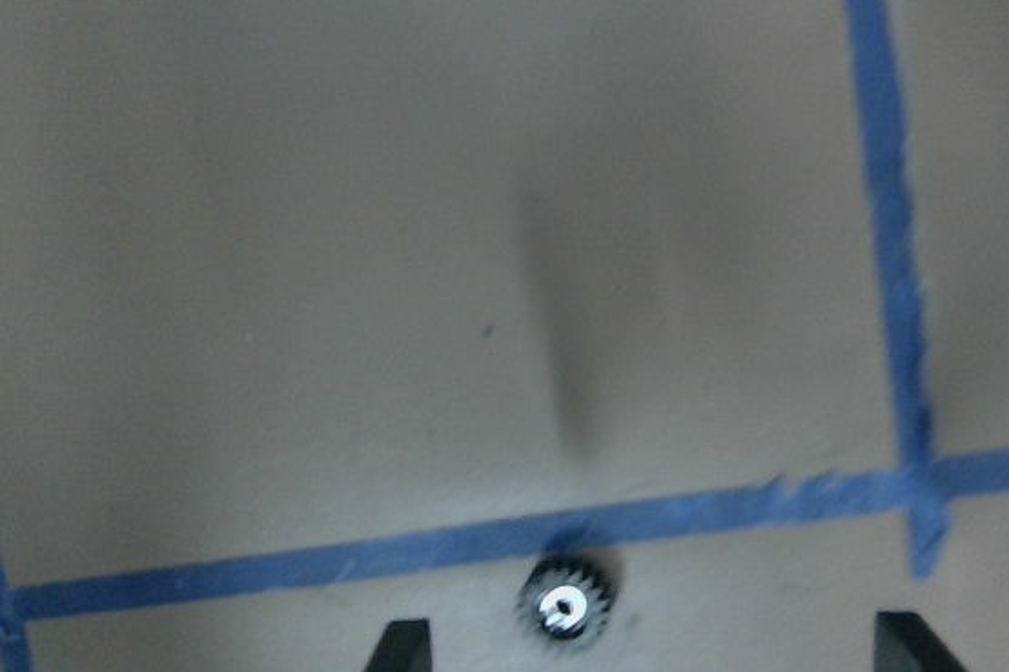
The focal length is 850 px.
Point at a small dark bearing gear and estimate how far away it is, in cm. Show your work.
Location: (565, 600)
Endpoints: (530, 577), (604, 624)
Span in pixels = sqrt((604 - 530)^2 + (624 - 577)^2) = 88 px
Real span ≈ 2.1 cm
Depth = focal length * real span / span in pixels = 850 * 2.1 / 88 = 20.3 cm
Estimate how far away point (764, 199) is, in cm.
19.0
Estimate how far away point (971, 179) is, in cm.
18.4
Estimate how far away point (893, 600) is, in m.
0.199
